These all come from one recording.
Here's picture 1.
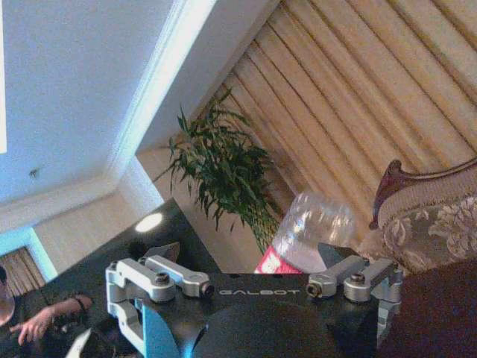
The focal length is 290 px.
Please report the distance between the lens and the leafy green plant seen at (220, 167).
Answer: 2.25 m
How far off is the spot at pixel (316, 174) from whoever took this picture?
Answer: 2.58 m
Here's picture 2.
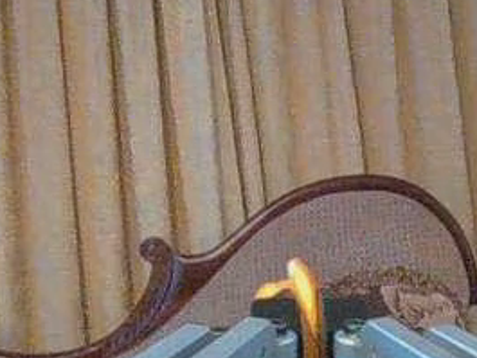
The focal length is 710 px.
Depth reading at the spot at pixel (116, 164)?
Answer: 2.35 m
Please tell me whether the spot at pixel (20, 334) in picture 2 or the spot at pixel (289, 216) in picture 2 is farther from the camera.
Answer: The spot at pixel (20, 334) in picture 2
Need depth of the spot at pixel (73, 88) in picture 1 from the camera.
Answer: 1.98 m
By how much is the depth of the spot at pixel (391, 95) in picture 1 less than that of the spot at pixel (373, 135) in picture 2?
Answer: 0.36 m
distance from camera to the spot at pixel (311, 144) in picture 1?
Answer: 2.51 m
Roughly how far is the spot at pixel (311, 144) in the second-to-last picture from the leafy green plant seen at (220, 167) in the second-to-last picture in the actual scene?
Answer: 0.85 m
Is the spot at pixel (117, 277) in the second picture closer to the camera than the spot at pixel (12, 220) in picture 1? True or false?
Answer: True
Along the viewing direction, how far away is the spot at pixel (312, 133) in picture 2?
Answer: 2.38 m
